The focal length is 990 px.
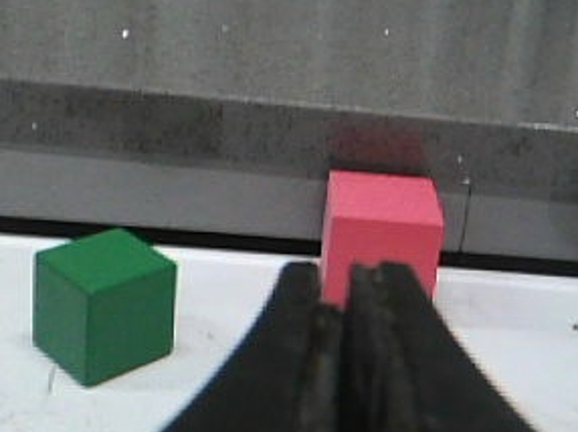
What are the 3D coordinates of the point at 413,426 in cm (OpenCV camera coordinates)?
(1.0, 1.7, 8.4)

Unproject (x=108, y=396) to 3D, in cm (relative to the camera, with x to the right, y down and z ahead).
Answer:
(-8.0, 8.0, 46.5)

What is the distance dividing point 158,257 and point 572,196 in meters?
0.252

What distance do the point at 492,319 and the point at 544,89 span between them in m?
0.170

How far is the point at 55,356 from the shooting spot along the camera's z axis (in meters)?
0.482

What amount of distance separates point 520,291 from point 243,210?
171mm

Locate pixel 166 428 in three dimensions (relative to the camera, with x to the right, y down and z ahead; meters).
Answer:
(-0.010, 0.017, 0.083)

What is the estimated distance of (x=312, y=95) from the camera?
0.578m

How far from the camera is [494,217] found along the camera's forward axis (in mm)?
592

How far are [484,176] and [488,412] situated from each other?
50.3 centimetres

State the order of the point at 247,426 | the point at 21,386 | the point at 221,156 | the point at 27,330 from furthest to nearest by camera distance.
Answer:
the point at 221,156, the point at 27,330, the point at 21,386, the point at 247,426

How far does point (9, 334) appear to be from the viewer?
506 mm

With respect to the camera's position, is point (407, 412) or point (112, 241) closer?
point (407, 412)

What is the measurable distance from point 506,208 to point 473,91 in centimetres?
8.0

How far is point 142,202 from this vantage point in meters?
0.599

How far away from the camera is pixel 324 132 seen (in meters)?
0.570

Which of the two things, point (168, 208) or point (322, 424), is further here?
point (168, 208)

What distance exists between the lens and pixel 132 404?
462 millimetres

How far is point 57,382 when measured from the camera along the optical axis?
47.3 cm

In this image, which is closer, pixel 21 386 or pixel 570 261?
pixel 21 386

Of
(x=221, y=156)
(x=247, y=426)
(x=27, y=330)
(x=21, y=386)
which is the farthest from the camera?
(x=221, y=156)

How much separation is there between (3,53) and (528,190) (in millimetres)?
323

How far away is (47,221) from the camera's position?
0.607 metres
